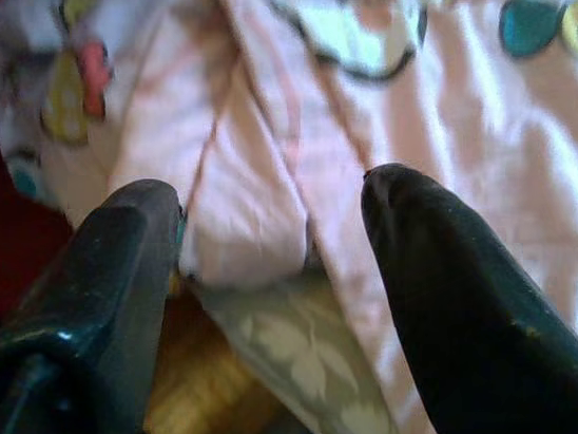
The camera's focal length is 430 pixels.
> What's the distance from my viewpoint to pixel [459, 250] in inches? Roughly is fine.
3 inches.
> I'd like the distance from the camera to pixel [341, 242]. I need it in inches. Roughly is fine.
9 inches.
> Quick check: how far is pixel [341, 242] from pixel [178, 15] in inches? Roughly is fine.
6 inches.
> What's the range from the camera to pixel [276, 81] in inches? Roughly is fine.
9 inches.
> Give me the range from the camera to pixel [447, 10]. I need it in inches. Roughly is fine.
11 inches.
> What's the camera depth reading for pixel [178, 15] in inches? Roughly is fine.
9 inches.
> From this vantage point, how far off is pixel [201, 258] in inches? Roughly is fine.
9 inches.
> What's the camera depth reading for pixel [377, 371] in inches? Roughly is fine.
9 inches.
